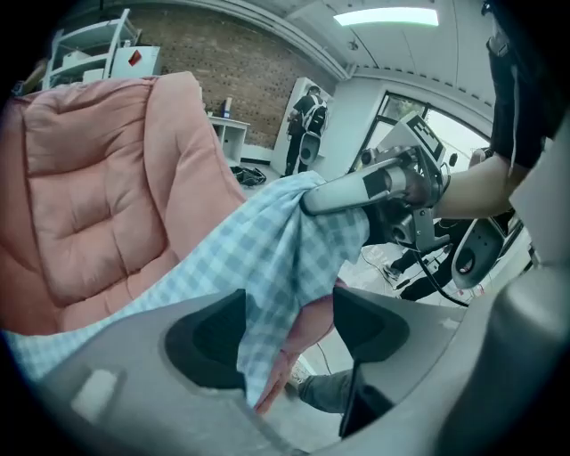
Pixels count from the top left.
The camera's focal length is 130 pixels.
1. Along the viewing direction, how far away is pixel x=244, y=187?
64.1 inches
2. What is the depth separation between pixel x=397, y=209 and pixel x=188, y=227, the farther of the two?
2.4 inches
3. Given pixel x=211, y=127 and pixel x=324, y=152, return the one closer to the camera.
pixel x=211, y=127
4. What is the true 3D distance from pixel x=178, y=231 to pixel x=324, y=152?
137.2 inches
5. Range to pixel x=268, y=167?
106.5 inches
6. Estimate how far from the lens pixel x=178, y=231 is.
8.3 inches
